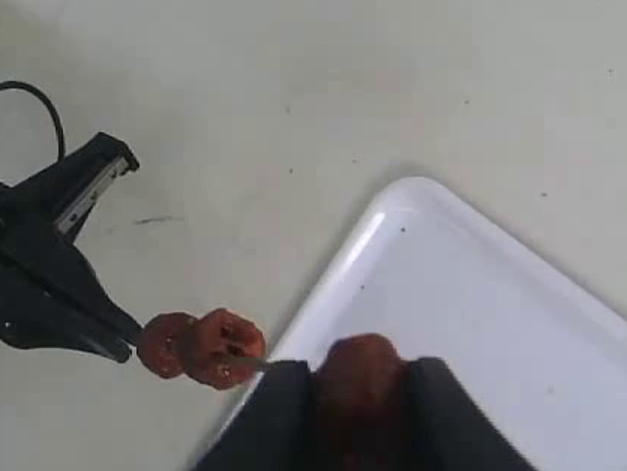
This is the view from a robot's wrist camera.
line length the spot at <60, 461> to the spot at <374, 414> (centimetres): 48.2
straight-line distance the spot at <239, 78> to the spot at <581, 134> (centimetres): 25.8
the spot at <374, 414> depth from viewpoint (centimetres): 10.9
front-most of the spot at <581, 134>, the spot at <239, 78>: spot at <581, 134>
the spot at <548, 423> distance from lens (centimetres): 28.9
camera range gap the spot at <60, 461> over the spot at <414, 182> (centimetres): 17.0
d(the spot at <326, 197>, the spot at <548, 423>) (centimetres): 17.6
